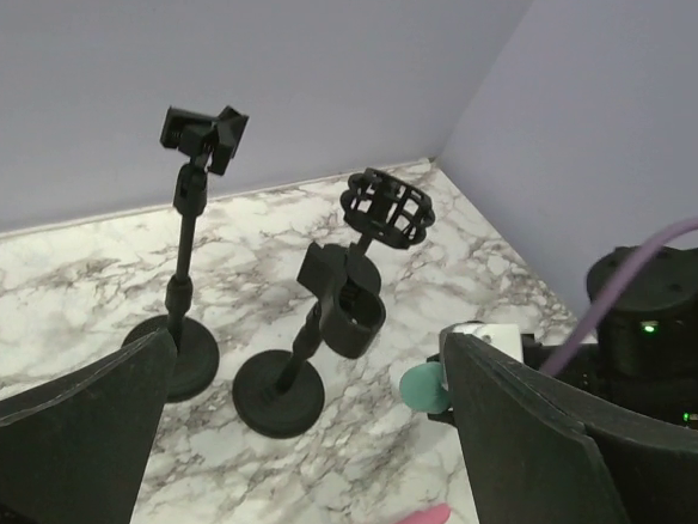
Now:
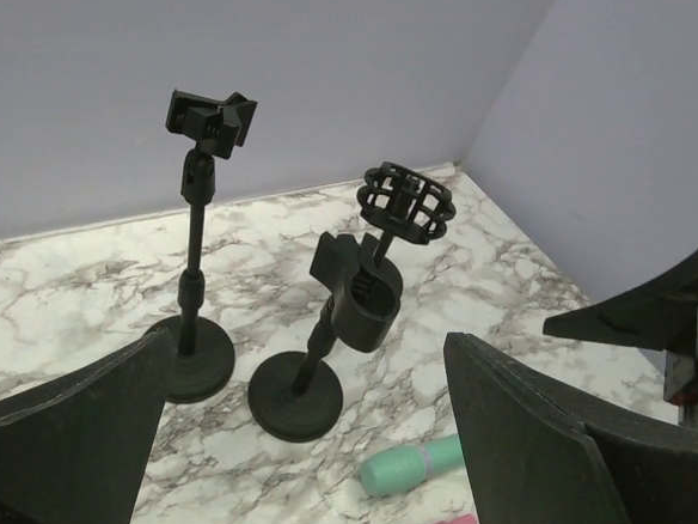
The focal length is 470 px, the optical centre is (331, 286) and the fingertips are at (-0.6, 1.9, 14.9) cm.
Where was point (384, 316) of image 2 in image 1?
[371, 326]
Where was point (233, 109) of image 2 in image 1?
[227, 125]
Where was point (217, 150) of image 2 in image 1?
[212, 167]
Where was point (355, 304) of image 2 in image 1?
[342, 313]
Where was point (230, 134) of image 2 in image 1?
[225, 153]
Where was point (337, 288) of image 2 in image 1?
[325, 297]
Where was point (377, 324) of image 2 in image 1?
[364, 334]
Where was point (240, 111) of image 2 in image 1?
[233, 127]
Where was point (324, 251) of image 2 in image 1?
[312, 261]
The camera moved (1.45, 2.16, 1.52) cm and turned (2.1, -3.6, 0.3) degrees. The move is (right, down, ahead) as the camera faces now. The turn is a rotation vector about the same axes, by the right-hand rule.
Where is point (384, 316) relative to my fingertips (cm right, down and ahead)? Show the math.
In image 1: (371, 326)
Lens distortion: small
With the camera's turn undone = (371, 326) rotated by (-2.1, 3.6, -0.3) degrees = (401, 343)
Disparity in y = 343 - 316 = 27 px
Pixels from centre = 343 - 286 = 57 px
Depth = (focal length × move down - pixels from centre × move ahead) / disparity = (470 × 2.16 - 57 × 1.52) / 27 = (1015.2 - 86.64) / 27 = 928.56 / 27 = 34.4 cm
Right of the camera = (x - centre x) × depth / focal length = (384 - 331) × 34.4 / 470 = 3.9 cm
Down from the camera = (y - centre y) × depth / focal length = (316 - 286) × 34.4 / 470 = 2.2 cm
Offset = (right, down, depth) - fingertips = (3.9, 2.2, 34.4) - (-0.6, 1.9, 14.9) = (4.5, 0.3, 19.5) cm
Would the fingertips close on that exact spot? no
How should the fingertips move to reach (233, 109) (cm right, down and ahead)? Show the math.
In image 1: (227, 125)
Lens distortion: small
With the camera's turn undone = (227, 125) rotated by (-2.1, 3.6, -0.3) degrees = (258, 146)
Disparity in y = 146 - 109 = 37 px
Pixels from centre = 146 - 286 = -140 px
Depth = (focal length × move down - pixels from centre × move ahead) / disparity = (470 × 2.16 - (-140) × 1.52) / 37 = (1015.2 - (-212.8)) / 37 = 1228 / 37 = 33.2 cm
Right of the camera = (x - centre x) × depth / focal length = (233 - 331) × 33.2 / 470 = -6.9 cm
Down from the camera = (y - centre y) × depth / focal length = (109 - 286) × 33.2 / 470 = -12.5 cm
Offset = (right, down, depth) - fingertips = (-6.9, -12.5, 33.2) - (-0.6, 1.9, 14.9) = (-6.3, -14.4, 18.3) cm
Would the fingertips close on that exact spot? no
